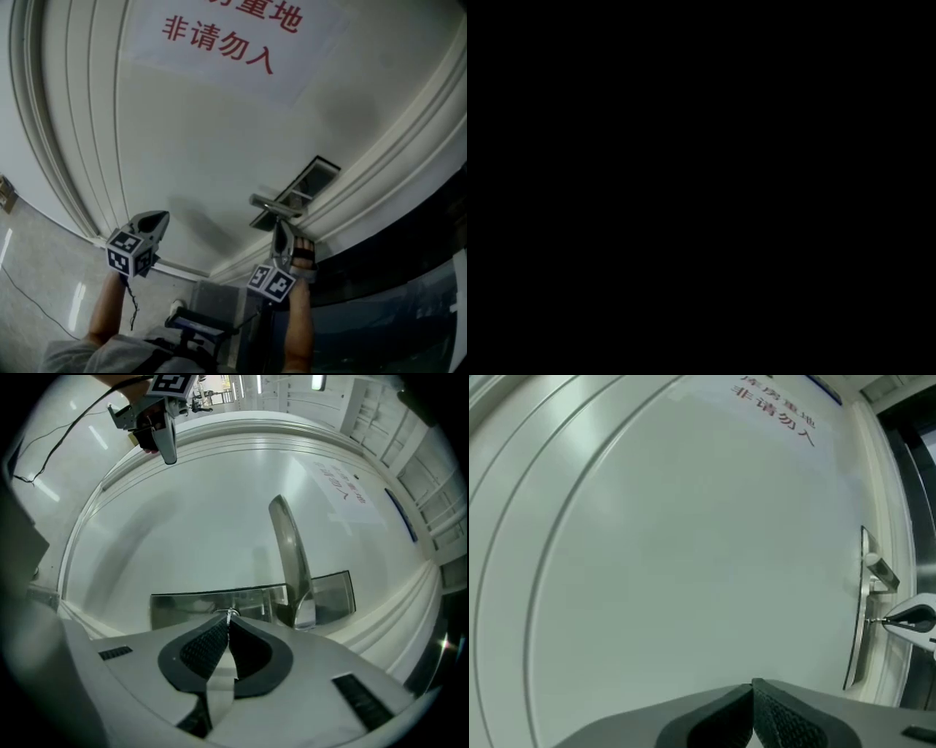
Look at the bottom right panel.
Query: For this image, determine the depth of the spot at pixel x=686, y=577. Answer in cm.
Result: 16.5 centimetres.
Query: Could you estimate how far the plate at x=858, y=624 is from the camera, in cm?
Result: 20.3 centimetres.
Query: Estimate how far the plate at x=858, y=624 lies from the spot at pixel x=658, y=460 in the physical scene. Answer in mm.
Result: 386 millimetres.
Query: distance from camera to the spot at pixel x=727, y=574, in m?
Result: 0.174 metres.
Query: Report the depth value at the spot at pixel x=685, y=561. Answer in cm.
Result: 16.8 centimetres.
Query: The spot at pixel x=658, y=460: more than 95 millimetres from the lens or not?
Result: Yes.
